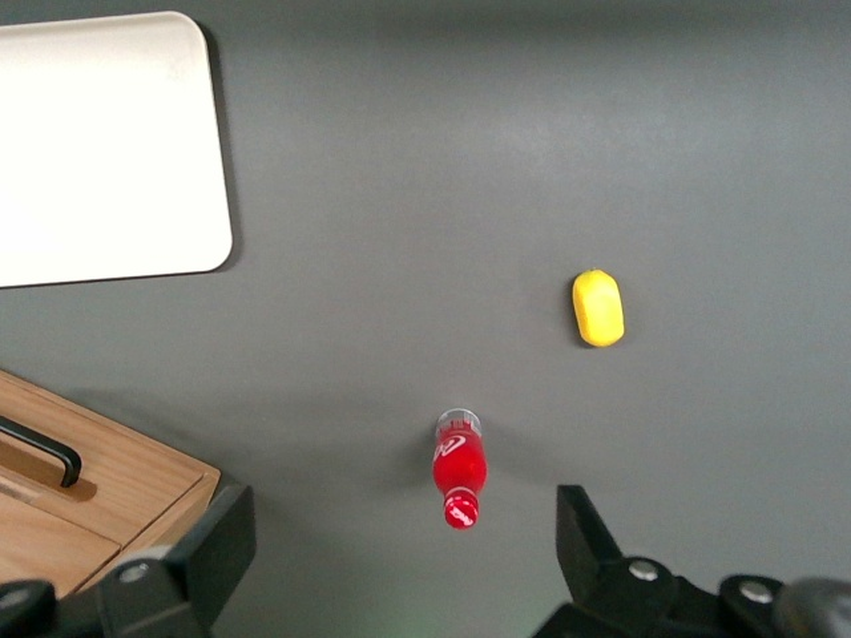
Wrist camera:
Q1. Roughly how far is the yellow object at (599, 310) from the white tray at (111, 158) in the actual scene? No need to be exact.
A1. My estimate is 55 centimetres.

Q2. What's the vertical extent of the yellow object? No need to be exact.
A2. It stands 4 centimetres high.

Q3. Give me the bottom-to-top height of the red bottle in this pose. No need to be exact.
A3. I'd say 19 centimetres.

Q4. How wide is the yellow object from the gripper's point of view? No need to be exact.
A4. My estimate is 5 centimetres.

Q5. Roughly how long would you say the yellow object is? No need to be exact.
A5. 8 centimetres or so.

